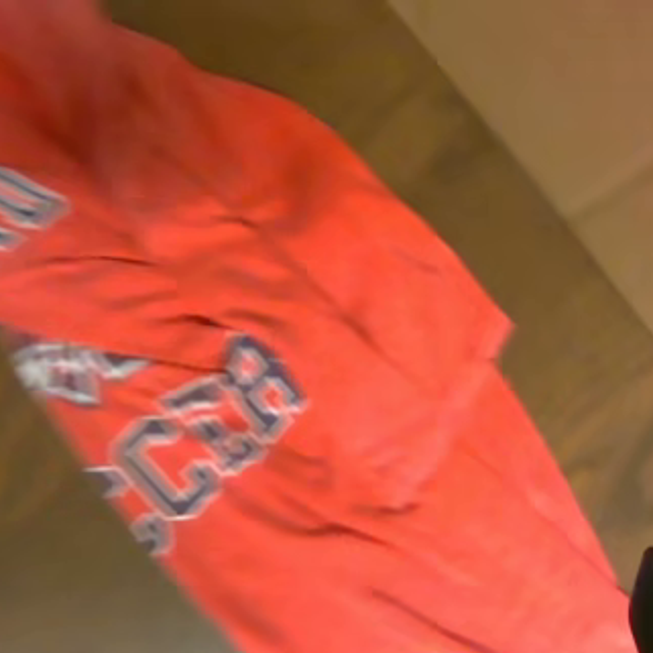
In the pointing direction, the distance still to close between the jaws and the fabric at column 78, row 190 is 10.1 in.
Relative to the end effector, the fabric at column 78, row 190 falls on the left.
